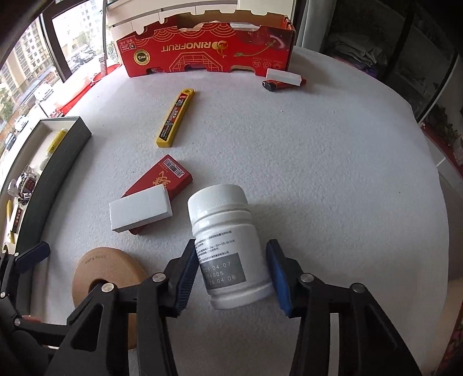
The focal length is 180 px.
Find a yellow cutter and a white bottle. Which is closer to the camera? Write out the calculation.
Yellow cutter: at (167, 132), depth: about 16.0 cm
White bottle: at (230, 255), depth: about 8.7 cm
Compare the depths: 8.7 < 16.0
Closer: white bottle
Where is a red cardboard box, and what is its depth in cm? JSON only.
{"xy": [193, 47], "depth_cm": 19.0}
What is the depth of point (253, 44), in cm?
17.7
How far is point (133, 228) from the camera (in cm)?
12.1
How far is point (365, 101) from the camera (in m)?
0.224
